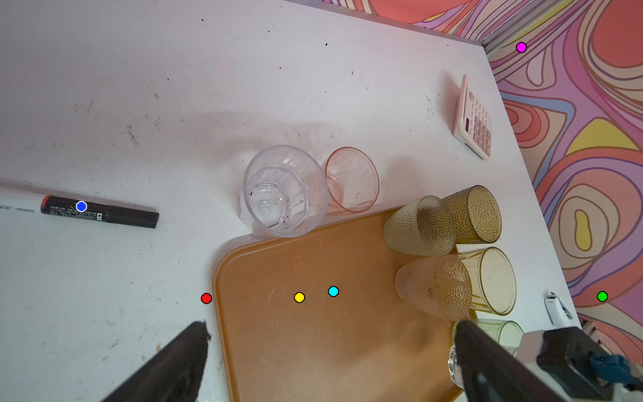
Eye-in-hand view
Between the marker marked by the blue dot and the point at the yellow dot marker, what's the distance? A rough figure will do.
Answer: About 9 inches, straight-line.
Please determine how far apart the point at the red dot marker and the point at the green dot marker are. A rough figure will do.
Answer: I'd say 34 inches.
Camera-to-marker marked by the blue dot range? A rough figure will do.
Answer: The depth is 9 inches.
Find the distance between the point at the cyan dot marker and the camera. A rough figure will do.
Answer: Approximately 13 inches.
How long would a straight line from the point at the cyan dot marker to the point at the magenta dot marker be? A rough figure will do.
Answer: My estimate is 31 inches.
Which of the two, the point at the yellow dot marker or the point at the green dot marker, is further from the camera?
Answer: The point at the green dot marker is the farther one.
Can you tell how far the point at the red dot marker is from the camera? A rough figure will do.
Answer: Roughly 11 inches from the viewpoint.
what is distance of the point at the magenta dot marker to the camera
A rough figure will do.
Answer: Close to 25 inches.
